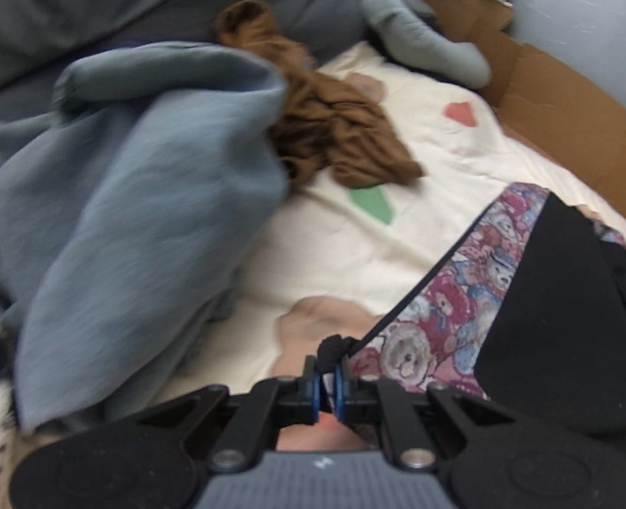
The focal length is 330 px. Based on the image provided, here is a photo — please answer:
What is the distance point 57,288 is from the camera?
138mm

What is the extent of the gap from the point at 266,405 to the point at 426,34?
1.982ft

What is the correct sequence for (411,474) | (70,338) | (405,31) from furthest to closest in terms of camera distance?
1. (405,31)
2. (70,338)
3. (411,474)

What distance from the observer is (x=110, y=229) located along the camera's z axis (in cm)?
14.8

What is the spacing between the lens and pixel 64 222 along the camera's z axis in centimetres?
17.0

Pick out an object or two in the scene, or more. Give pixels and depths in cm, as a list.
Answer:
- blue-grey cloth (144, 199): 15.5 cm
- crumpled brown garment (327, 125): 35.0 cm
- grey curved pillow (418, 38): 45.0 cm
- cream bed sheet (370, 238): 31.4 cm

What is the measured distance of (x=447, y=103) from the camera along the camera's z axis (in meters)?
0.460

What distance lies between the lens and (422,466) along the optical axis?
5.2cm

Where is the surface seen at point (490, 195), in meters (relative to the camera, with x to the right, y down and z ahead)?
(0.244, -0.087, 0.398)

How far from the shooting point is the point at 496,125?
0.493 metres

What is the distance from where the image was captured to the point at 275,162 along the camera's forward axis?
9.41 inches

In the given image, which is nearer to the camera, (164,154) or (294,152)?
(164,154)

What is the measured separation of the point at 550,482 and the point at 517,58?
798mm

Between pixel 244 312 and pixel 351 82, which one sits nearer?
pixel 244 312

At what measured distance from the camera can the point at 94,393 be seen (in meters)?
0.132

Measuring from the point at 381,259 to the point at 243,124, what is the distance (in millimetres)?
180

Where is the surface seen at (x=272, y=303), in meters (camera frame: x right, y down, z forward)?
(-0.034, 0.041, 0.271)

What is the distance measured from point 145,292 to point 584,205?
25.43 inches
